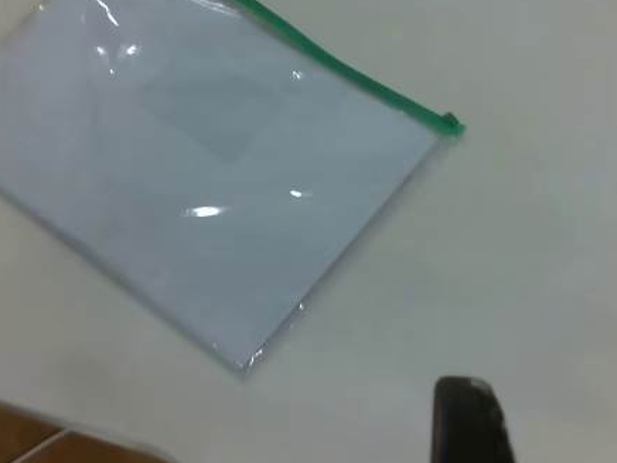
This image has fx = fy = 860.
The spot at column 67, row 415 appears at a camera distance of 49.9 centimeters.
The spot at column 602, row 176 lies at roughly 57.9 centimeters from the camera.
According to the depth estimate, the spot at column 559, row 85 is 61.6 centimeters from the camera.
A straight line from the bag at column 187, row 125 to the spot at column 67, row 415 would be 21.1 centimeters long.
